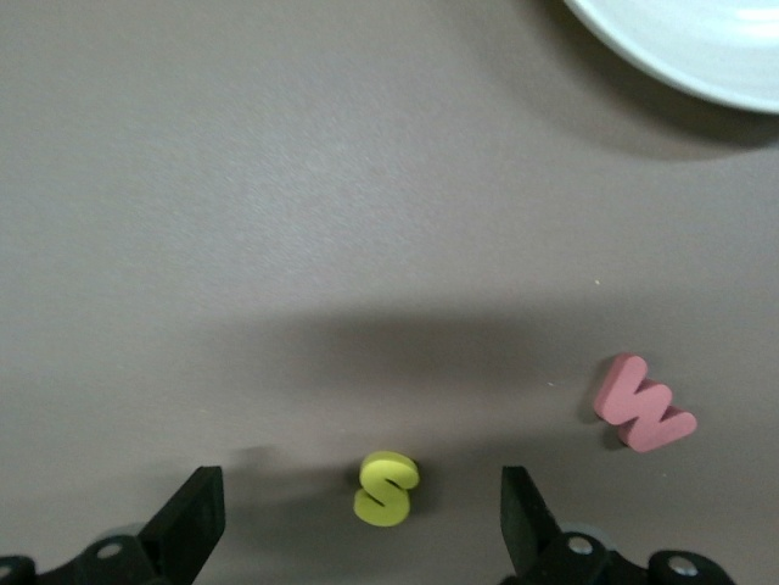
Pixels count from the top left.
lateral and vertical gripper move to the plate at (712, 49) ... Right by 112mm, up by 142mm
